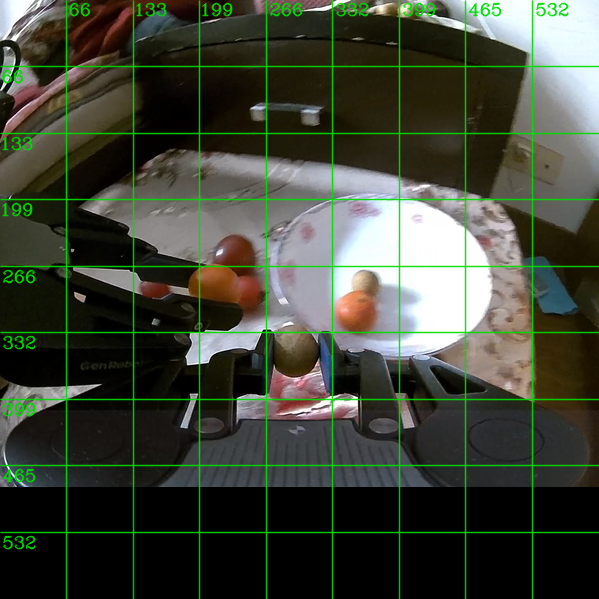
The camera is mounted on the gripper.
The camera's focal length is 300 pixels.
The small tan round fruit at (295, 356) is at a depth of five inches.
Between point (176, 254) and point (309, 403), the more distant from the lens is point (176, 254).
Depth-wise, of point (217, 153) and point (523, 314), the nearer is point (523, 314).
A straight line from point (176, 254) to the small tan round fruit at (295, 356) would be eight inches long.
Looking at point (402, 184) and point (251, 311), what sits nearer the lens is point (251, 311).
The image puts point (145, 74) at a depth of fifteen inches.
